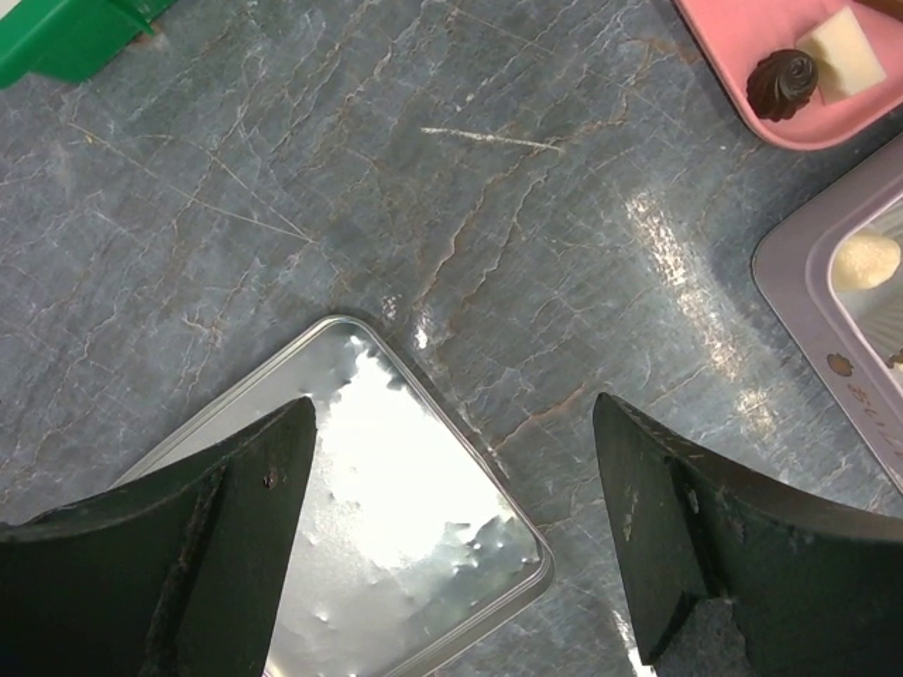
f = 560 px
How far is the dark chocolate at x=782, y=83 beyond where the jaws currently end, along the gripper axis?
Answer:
About 156 mm.
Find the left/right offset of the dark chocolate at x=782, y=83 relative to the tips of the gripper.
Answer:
From here, 142 mm to the right.
